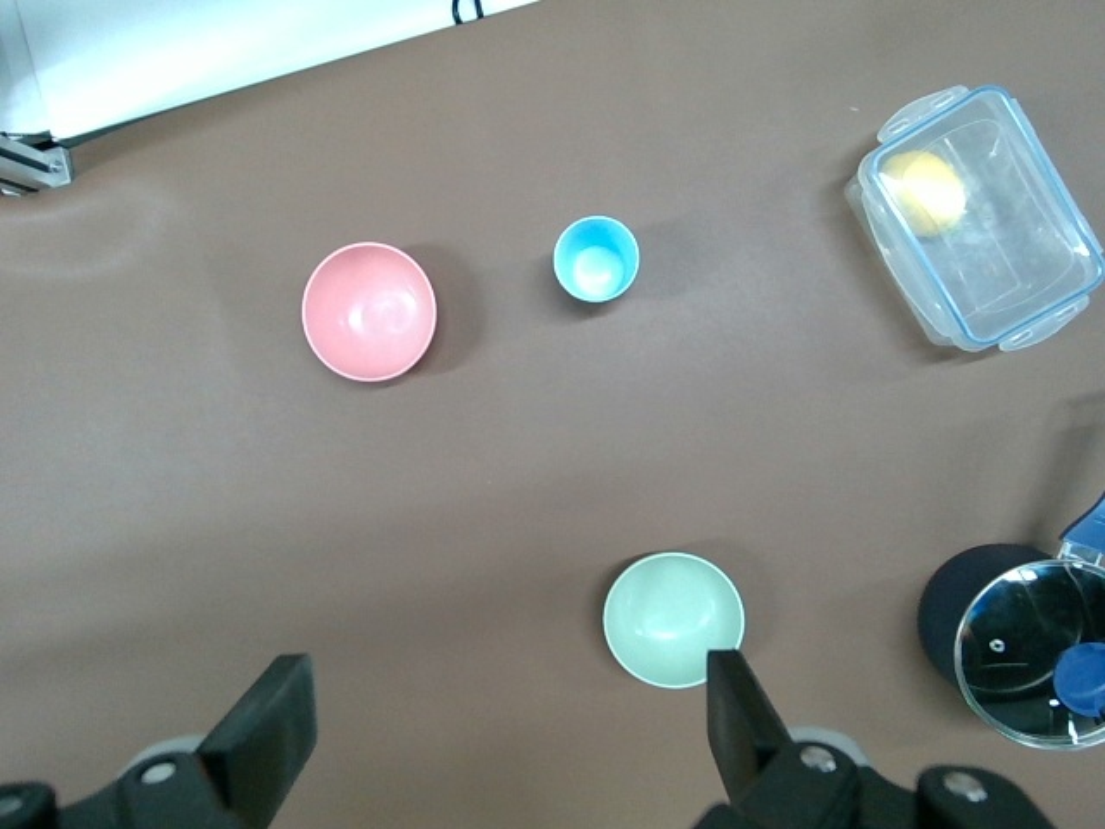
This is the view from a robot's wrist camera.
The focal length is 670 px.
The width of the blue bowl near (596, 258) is 7.9 centimetres.
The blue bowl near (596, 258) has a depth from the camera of 66.4 centimetres.
